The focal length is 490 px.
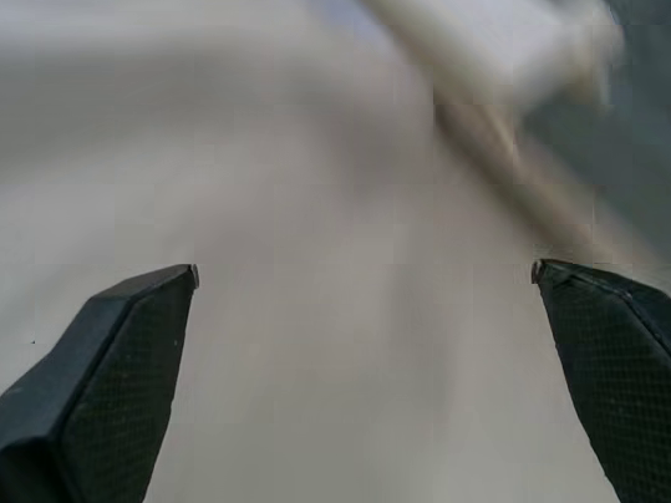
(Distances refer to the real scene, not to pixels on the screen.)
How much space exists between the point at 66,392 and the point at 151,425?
0.070 ft

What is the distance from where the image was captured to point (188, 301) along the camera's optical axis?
0.324 feet

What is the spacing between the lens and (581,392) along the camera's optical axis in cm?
8.3

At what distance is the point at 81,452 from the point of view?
59 millimetres

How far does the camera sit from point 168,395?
86 mm

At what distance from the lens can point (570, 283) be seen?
9.0 cm

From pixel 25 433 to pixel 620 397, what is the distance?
0.257 feet

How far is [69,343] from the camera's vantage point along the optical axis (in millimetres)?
67

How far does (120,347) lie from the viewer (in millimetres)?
68

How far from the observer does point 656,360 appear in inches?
2.52

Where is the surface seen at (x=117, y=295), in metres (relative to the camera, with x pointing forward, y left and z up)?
(0.076, 0.034, -0.007)

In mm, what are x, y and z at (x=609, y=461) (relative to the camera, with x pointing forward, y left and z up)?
(75, -43, -33)

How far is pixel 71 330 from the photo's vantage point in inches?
2.72

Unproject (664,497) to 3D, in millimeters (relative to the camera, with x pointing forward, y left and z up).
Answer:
(63, -43, -32)
